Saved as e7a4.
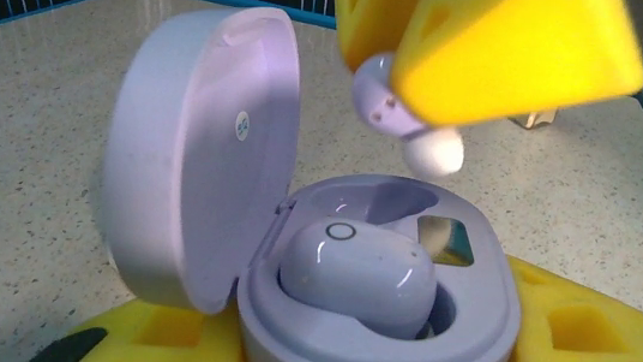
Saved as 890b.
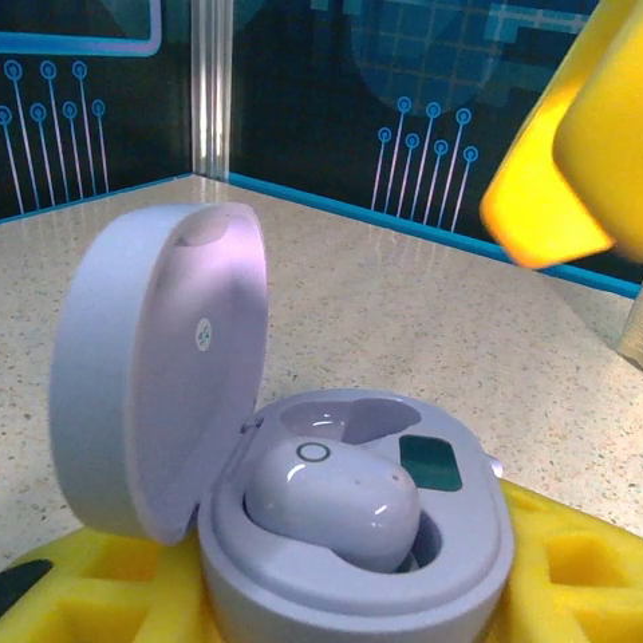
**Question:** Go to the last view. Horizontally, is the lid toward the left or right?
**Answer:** left

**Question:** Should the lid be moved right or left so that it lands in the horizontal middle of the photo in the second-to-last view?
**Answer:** right

